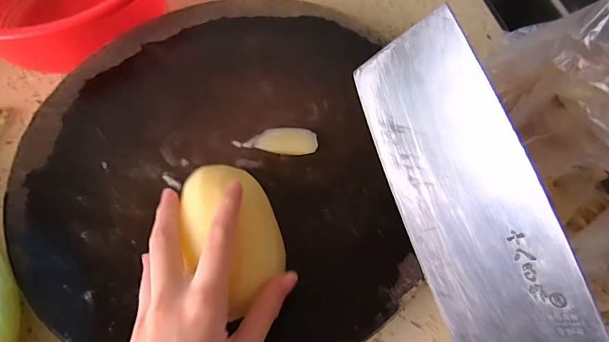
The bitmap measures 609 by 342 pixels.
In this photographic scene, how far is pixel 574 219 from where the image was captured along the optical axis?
301mm

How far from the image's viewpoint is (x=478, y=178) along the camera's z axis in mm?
208

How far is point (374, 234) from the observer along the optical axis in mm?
271

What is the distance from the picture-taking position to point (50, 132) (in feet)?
1.077

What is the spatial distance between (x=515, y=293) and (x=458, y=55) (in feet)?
0.426

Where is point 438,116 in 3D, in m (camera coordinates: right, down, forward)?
(0.074, -0.030, 0.217)

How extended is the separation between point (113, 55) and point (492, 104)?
32.3 centimetres

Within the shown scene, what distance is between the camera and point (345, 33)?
1.227 feet

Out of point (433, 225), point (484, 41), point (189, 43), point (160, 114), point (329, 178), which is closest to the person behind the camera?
point (433, 225)

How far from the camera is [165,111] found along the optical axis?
0.339 meters

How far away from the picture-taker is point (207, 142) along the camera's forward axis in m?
0.320

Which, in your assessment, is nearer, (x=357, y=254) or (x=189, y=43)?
(x=357, y=254)

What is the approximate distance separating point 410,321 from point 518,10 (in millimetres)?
433

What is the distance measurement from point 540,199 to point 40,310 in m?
0.302

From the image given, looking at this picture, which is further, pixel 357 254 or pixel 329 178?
pixel 329 178

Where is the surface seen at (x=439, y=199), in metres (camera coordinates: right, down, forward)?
(0.079, 0.017, 0.230)

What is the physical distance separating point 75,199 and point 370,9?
13.81 inches

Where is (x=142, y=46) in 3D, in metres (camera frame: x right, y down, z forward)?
(-0.145, -0.112, 0.374)

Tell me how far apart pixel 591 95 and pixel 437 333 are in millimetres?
195

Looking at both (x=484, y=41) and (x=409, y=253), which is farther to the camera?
(x=484, y=41)

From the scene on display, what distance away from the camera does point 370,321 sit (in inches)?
9.57

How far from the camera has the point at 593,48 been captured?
265 millimetres

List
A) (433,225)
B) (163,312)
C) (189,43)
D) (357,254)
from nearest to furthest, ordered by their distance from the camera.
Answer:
(163,312), (433,225), (357,254), (189,43)
